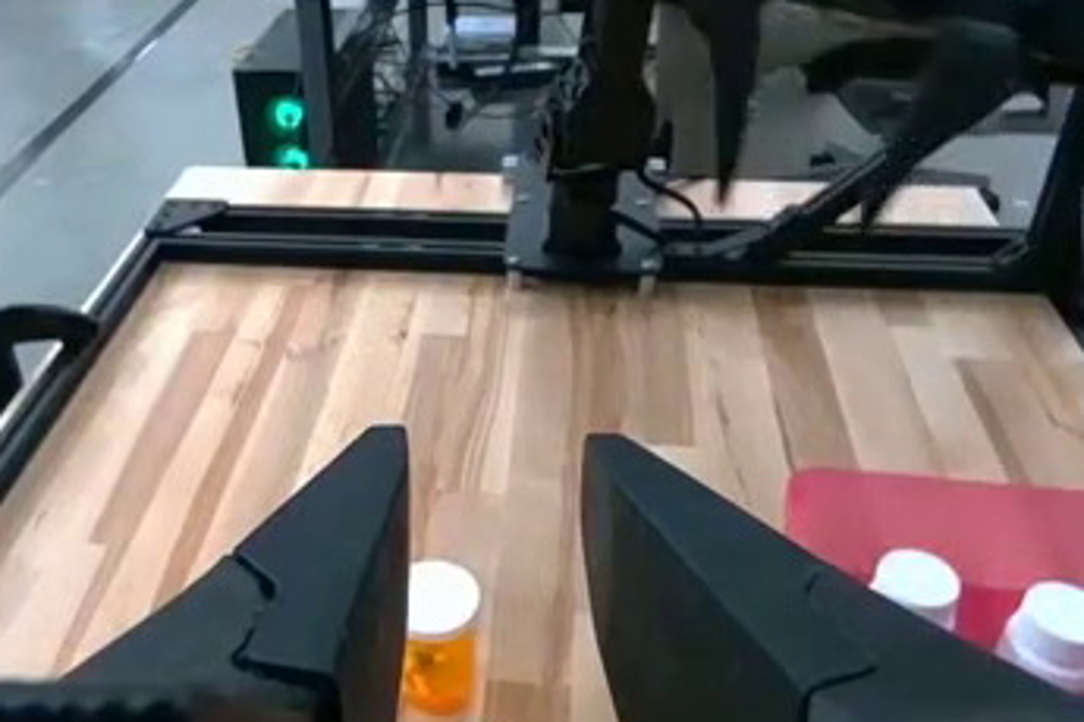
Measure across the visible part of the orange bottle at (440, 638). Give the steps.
Physical size ≈ 7.8 cm
Edges: (438, 714), (444, 563)
Size in the image = √((444 - 438)² + (714 - 563)²) = 151 px
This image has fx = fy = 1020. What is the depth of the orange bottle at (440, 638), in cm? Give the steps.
Distance from the camera = focal length × physical size / size in the image = 1020 × 7.8 / 151 = 52.7 cm
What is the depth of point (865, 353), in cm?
74.3
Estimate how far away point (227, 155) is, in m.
3.19
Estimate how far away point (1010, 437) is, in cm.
65.8
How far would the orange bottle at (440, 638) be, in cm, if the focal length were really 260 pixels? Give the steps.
Distance from the camera = focal length × physical size / size in the image = 260 × 7.8 / 151 = 13.4 cm
